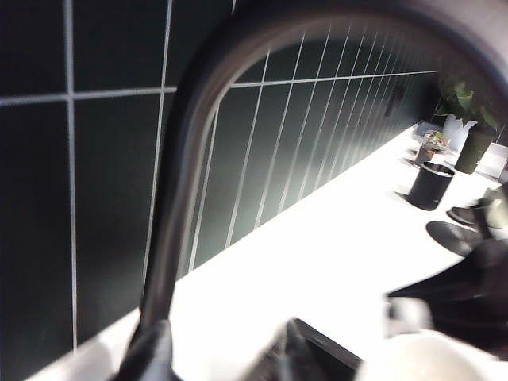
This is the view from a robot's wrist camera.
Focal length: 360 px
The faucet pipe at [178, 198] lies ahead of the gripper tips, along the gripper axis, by 0.125 metres.
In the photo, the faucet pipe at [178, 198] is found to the left of the gripper.
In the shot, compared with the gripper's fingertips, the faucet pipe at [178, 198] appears higher.
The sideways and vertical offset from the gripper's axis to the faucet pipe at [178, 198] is 0.042 metres to the left and 0.031 metres down.
